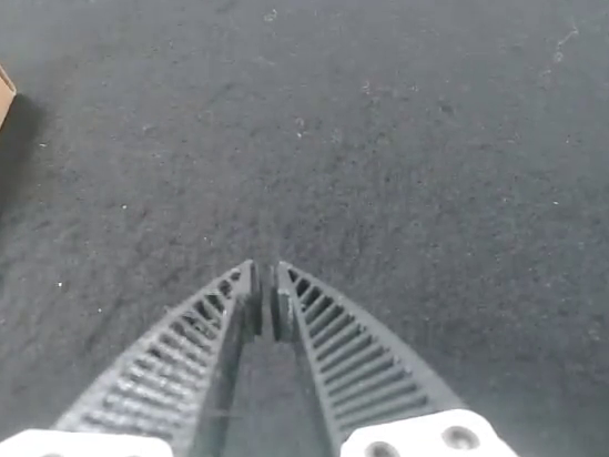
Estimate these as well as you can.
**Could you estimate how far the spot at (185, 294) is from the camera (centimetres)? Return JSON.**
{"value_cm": 21.7}

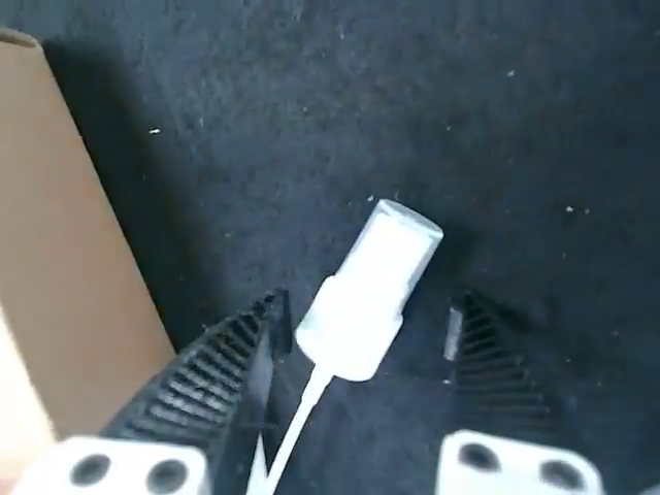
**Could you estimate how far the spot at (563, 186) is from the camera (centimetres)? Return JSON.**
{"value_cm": 11.5}

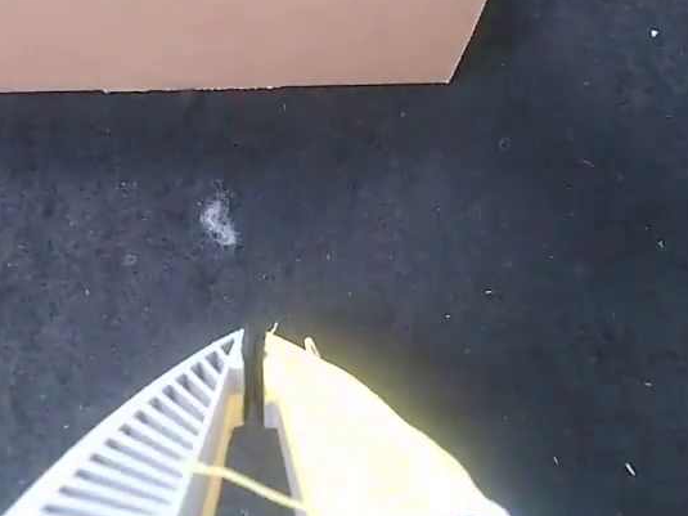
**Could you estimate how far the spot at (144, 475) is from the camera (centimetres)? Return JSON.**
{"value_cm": 8.6}

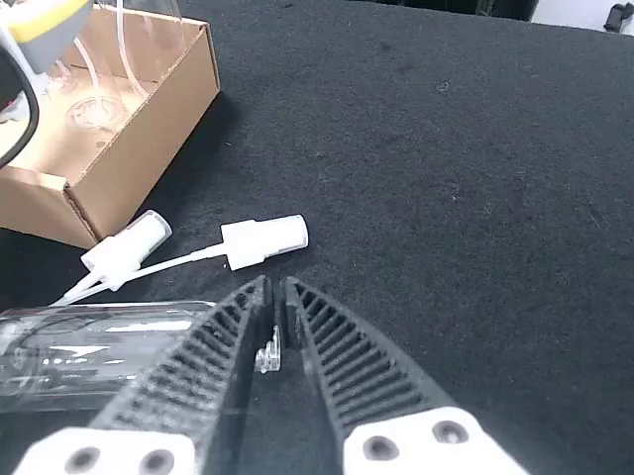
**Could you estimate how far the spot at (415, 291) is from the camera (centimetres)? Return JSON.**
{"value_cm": 21.9}

